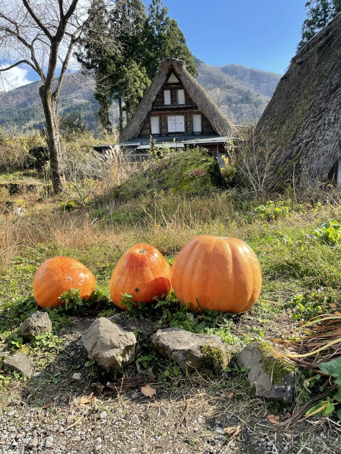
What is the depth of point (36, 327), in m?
2.428
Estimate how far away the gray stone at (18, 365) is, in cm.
212.9
